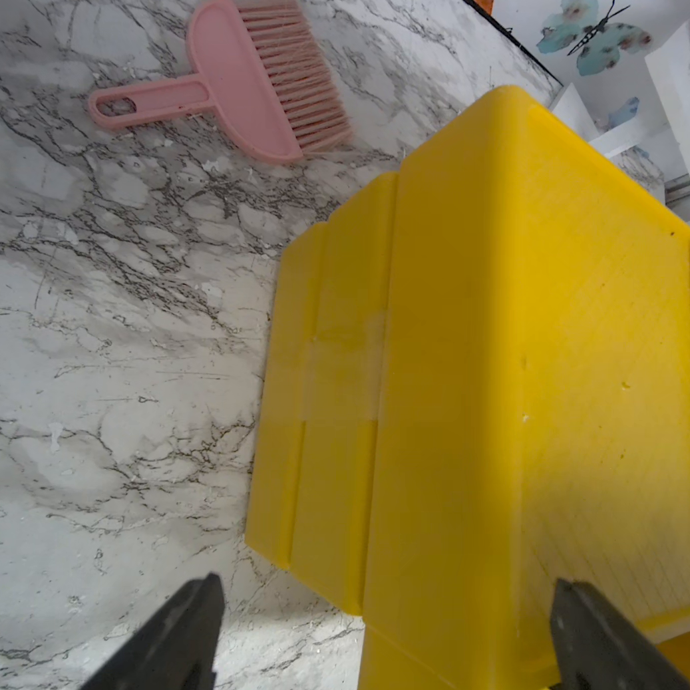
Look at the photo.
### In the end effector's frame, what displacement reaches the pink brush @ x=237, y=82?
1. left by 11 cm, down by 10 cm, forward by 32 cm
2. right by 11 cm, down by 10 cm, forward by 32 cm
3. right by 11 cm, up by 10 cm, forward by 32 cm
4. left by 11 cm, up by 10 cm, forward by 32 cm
4. left by 11 cm, up by 10 cm, forward by 32 cm

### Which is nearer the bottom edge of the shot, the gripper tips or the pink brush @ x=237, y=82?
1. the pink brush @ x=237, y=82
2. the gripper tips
2. the gripper tips

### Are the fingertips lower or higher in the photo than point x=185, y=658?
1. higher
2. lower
1. higher

